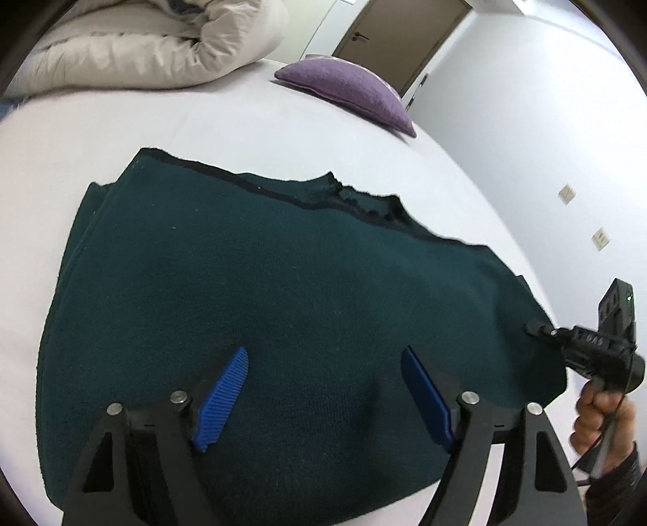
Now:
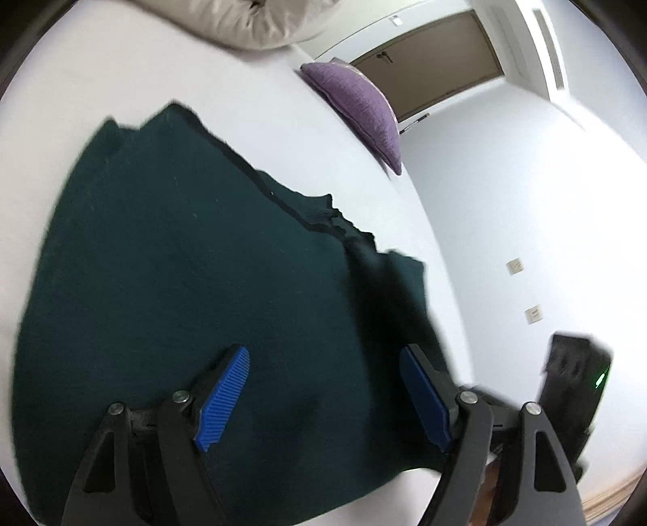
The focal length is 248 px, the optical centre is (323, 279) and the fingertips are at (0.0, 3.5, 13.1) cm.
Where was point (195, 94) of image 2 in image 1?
[164, 136]
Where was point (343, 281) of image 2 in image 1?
[357, 254]
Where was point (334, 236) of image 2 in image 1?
[342, 210]
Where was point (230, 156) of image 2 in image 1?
[205, 170]
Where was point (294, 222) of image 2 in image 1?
[291, 207]
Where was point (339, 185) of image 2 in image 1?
[345, 163]
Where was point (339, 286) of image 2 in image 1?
[352, 260]
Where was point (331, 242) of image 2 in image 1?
[339, 217]
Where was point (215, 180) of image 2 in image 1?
[190, 197]
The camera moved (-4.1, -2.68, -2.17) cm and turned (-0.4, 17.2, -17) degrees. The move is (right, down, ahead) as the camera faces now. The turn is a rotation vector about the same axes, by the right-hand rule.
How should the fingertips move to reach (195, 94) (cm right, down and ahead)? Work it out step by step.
Same point in image 1: (164, 136)
Lens distortion: large, but it mostly cancels out here
Without the rotation = (164, 136) rotated by (0.4, -17.2, 17) degrees = (100, 32)
Disparity in x = 100 - 195 = -95 px
Pixels from centre = 100 - 323 = -223 px
Depth = (focal length * move right - pixels from centre * move ahead) / disparity = (248 * (-4.1) - (-223) * (-2.17)) / (-95) = (-1016.8 - 483.91) / (-95) = -1500.71 / (-95) = 15.8 cm
Right of the camera: about -11.9 cm
Down from the camera: about -17.2 cm
From the fingertips = (right, down, depth) - fingertips = (-11.9, -17.2, 15.8) - (0.0, 3.5, 13.1) = (-11.9, -20.7, 2.7) cm
Between the fingers? no
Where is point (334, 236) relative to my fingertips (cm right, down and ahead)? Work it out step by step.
Same point in image 1: (342, 210)
Lens distortion: small
Without the rotation = (342, 210) rotated by (0.4, -17.2, 17) degrees = (288, 205)
Disparity in x = 288 - 334 = -46 px
Pixels from centre = 288 - 323 = -35 px
Depth = (focal length * move right - pixels from centre * move ahead) / disparity = (248 * (-4.1) - (-35) * (-2.17)) / (-46) = (-1016.8 - 75.95) / (-46) = -1092.75 / (-46) = 23.8 cm
Right of the camera = (x - centre x) * depth / focal length = (334 - 323) * 23.8 / 248 = 1.1 cm
Down from the camera = (y - centre y) * depth / focal length = (236 - 279) * 23.8 / 248 = -4.1 cm
From the fingertips = (right, down, depth) - fingertips = (1.1, -4.1, 23.8) - (0.0, 3.5, 13.1) = (1.1, -7.6, 10.7) cm
Between the fingers? no
